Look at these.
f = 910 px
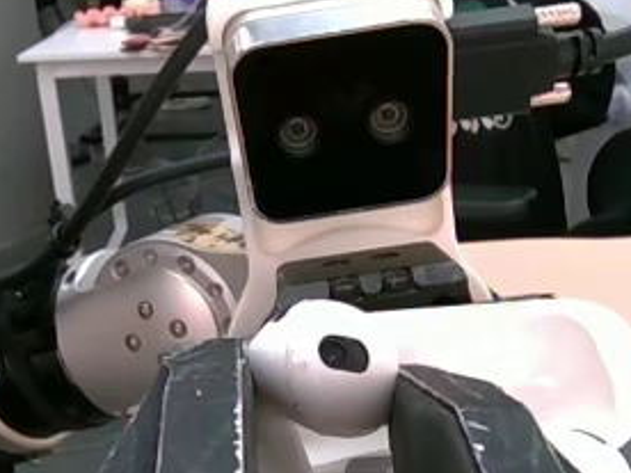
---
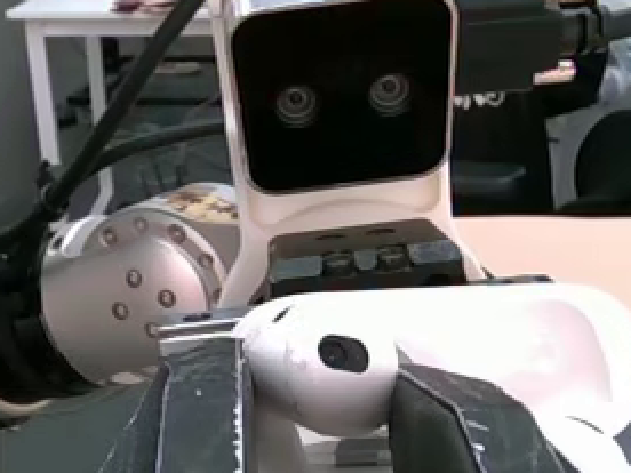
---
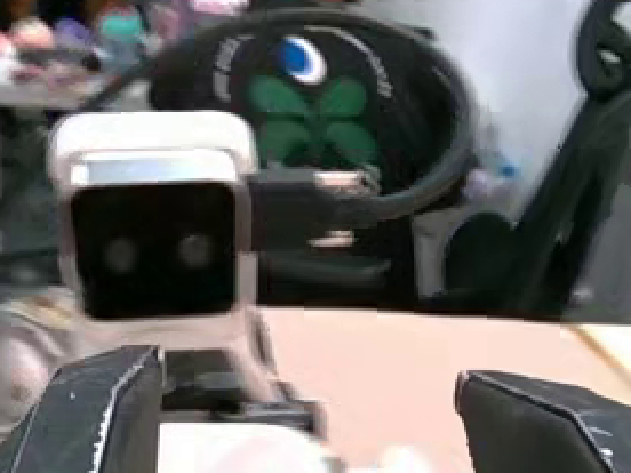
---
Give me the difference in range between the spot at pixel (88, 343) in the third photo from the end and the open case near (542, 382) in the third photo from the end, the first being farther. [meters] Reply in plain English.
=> The camera's distance to the spot at pixel (88, 343) in the third photo from the end is greater than its distance to the open case near (542, 382) in the third photo from the end by 0.164m.
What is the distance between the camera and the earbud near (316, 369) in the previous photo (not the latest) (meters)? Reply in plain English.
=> By my estimate, the earbud near (316, 369) in the previous photo (not the latest) is 0.094m from the camera.
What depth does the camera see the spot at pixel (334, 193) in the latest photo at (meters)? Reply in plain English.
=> Relative to the camera, the spot at pixel (334, 193) in the latest photo sits at a depth of 0.224m.
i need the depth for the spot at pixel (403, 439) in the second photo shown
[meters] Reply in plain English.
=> The camera depth at the spot at pixel (403, 439) in the second photo shown is 0.091m.
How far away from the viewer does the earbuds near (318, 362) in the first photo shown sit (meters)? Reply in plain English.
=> The z-distance from the camera to the earbuds near (318, 362) in the first photo shown is 0.095m.
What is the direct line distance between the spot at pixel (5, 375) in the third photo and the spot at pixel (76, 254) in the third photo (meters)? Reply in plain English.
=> Measured point to point, the spot at pixel (5, 375) in the third photo and the spot at pixel (76, 254) in the third photo are 0.113m apart.
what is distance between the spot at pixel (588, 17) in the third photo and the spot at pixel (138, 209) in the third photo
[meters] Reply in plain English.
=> The distance of the spot at pixel (588, 17) in the third photo from the spot at pixel (138, 209) in the third photo is about 1.089m.
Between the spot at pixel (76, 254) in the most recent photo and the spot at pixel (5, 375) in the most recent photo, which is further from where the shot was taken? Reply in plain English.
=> Comparing the spot at pixel (76, 254) in the most recent photo and the spot at pixel (5, 375) in the most recent photo, the more distant object is the spot at pixel (5, 375) in the most recent photo.
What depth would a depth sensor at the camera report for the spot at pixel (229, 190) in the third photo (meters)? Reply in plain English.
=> Seen from the camera, the spot at pixel (229, 190) in the third photo lies at a depth of 0.201m.
